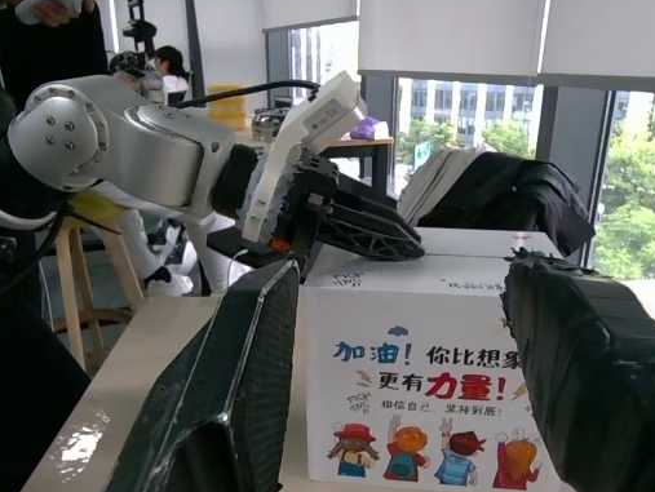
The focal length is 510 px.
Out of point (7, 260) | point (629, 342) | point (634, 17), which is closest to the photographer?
point (629, 342)

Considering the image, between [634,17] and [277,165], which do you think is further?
[634,17]

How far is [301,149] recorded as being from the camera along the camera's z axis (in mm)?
288

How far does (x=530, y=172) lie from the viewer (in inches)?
32.67

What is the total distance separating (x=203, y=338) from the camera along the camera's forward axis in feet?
0.23

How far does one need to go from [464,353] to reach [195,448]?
0.841ft

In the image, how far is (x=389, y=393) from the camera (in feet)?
1.02

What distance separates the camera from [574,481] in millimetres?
72

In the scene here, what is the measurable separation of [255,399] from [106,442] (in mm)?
381

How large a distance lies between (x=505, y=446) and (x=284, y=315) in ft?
0.92

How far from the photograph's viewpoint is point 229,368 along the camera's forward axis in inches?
2.58

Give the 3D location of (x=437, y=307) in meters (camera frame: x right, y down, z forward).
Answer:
(0.062, 0.035, 0.285)

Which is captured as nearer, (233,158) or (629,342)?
(629,342)

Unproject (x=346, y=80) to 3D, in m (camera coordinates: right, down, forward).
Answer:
(0.011, -0.091, 0.279)

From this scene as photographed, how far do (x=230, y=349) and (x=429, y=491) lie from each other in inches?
12.29

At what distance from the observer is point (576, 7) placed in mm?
949

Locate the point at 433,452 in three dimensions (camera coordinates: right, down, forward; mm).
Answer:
(67, 131, 322)

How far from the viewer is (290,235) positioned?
0.31m

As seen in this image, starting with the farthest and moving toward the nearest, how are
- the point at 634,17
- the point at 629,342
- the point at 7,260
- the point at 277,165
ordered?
the point at 634,17 > the point at 7,260 > the point at 277,165 > the point at 629,342

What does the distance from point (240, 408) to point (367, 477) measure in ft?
1.00

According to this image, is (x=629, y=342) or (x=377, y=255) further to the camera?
(x=377, y=255)

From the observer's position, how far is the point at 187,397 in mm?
63

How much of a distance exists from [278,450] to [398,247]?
25.3cm
